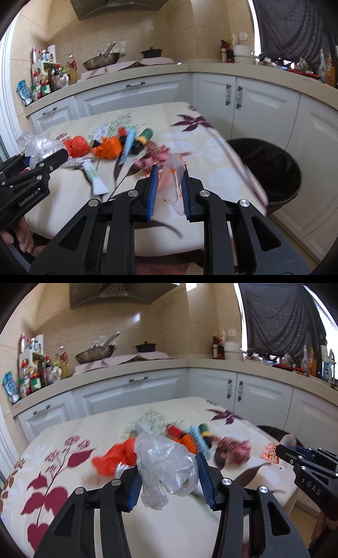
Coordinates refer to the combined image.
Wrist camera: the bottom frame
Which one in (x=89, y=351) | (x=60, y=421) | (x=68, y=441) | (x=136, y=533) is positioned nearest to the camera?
(x=136, y=533)

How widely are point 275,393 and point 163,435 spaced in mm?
604

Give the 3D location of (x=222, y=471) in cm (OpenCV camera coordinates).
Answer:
(8.6, 7.7, 19.4)

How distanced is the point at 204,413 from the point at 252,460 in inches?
9.04

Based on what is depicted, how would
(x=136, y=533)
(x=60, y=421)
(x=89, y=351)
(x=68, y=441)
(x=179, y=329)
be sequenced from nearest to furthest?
1. (x=136, y=533)
2. (x=68, y=441)
3. (x=60, y=421)
4. (x=89, y=351)
5. (x=179, y=329)

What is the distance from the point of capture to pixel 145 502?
9.6 centimetres

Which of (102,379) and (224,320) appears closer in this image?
(102,379)

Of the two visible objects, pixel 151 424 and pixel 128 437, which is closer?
pixel 128 437

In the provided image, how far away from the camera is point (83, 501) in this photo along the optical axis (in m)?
0.05

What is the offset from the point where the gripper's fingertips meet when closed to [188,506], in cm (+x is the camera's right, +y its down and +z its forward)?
(2.4, 7.2, 1.5)

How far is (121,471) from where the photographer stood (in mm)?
175

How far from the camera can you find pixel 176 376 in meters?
0.88

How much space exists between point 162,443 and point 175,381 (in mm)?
850

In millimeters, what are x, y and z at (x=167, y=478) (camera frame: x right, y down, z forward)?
(-3, 39, 91)

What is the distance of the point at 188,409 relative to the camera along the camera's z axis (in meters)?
0.44

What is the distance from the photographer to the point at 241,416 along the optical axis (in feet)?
2.29

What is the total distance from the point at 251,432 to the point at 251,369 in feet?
1.45

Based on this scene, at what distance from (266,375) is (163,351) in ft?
3.54

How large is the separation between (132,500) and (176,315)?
1.36 meters

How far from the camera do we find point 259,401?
1.889 ft

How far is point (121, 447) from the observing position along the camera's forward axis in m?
0.20

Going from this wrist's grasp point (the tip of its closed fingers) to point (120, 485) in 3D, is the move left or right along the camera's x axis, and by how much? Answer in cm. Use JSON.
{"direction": "left", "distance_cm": 3.2}

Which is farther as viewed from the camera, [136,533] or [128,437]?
[128,437]

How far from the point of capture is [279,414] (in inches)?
19.59

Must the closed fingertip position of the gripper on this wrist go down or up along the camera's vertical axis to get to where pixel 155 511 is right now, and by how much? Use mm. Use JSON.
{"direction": "down", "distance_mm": 77}

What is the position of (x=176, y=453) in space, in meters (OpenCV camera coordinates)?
(0.004, 0.022, 0.100)

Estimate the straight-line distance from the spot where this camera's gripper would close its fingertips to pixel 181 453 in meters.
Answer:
0.03
